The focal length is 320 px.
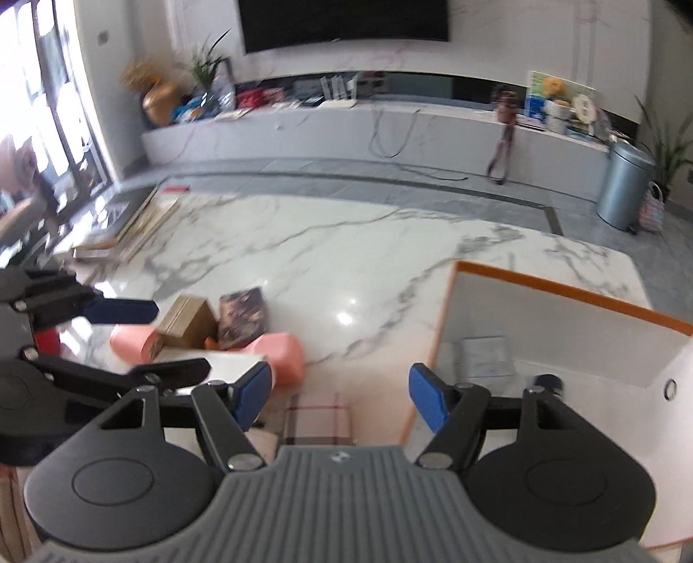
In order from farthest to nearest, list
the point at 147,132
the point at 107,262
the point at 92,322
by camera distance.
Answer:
the point at 147,132 → the point at 107,262 → the point at 92,322

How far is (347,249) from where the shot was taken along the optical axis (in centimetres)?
48.0

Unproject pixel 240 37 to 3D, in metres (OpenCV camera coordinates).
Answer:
(-0.649, -1.631, 1.532)

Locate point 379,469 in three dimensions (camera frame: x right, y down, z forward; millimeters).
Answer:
(7, 32, 52)

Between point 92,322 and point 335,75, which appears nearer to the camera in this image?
point 92,322

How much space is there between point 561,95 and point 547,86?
0.277 ft

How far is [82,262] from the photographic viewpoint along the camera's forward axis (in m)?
0.526

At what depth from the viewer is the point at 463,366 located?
10.77 inches

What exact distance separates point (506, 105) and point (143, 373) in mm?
1719

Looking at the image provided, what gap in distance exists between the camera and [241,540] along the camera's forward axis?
3.7 centimetres

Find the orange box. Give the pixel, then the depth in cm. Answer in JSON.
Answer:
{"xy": [563, 295], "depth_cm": 23.6}

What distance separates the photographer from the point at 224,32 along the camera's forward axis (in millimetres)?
1493

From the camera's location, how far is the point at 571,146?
1195mm

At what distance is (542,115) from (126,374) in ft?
6.371

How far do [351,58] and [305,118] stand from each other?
462 millimetres

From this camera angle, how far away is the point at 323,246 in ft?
1.617

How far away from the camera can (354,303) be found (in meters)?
0.402

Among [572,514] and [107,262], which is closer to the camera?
[572,514]
